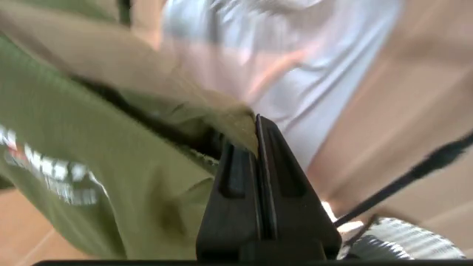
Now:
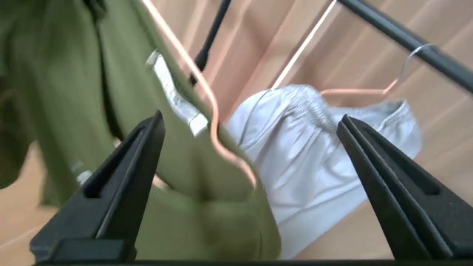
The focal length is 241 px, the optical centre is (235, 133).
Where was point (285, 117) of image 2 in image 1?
[215, 11]
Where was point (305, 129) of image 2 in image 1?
[247, 18]
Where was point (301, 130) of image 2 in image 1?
[242, 20]
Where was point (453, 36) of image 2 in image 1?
out of view
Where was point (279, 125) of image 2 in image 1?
[217, 25]
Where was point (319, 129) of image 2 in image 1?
[266, 14]
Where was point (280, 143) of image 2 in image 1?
[229, 49]
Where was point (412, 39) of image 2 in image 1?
out of view
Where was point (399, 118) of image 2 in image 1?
out of view
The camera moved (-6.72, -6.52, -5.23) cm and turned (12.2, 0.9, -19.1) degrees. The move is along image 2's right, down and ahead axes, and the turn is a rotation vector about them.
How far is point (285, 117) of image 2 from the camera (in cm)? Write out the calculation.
Match in image 1: (215, 11)
Lens distortion: small
Without the rotation = (215, 11) rotated by (-12.2, -0.9, 19.1) degrees = (243, 69)
Shift in y = 69 - 117 = -48 px
Pixels from centre = 69 - 133 = -64 px
Depth = (focal length × move down - pixels from centre × move ahead) / shift = (241 × (-6.52) - (-64) × (-5.23)) / (-48) = (-1571.32 - 334.72) / (-48) = -1906.04 / (-48) = 39.7 cm
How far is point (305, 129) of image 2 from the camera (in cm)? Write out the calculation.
Match in image 1: (247, 18)
Lens distortion: small
Without the rotation = (247, 18) rotated by (-12.2, -0.9, 19.1) degrees = (269, 84)
Shift in y = 84 - 129 = -45 px
Pixels from centre = 84 - 133 = -49 px
Depth = (focal length × move down - pixels from centre × move ahead) / shift = (241 × (-6.52) - (-49) × (-5.23)) / (-45) = (-1571.32 - 256.27) / (-45) = -1827.59 / (-45) = 40.6 cm
